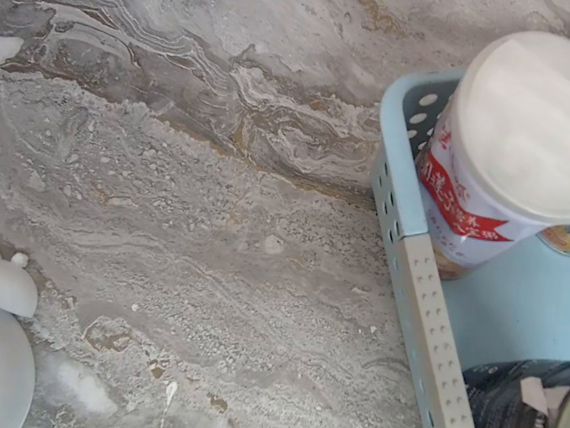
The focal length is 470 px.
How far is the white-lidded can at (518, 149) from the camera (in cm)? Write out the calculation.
Real size: about 5.9 cm
Endpoints: (477, 55), (552, 225)
Size in pixels = sqrt((552 - 477)^2 + (225 - 55)^2) = 186 px
Distance = focal length * real size / size in pixels = 470 * 5.9 / 186 = 14.9 cm
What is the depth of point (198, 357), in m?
0.24
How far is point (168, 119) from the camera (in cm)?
26.1
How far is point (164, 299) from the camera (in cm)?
24.1
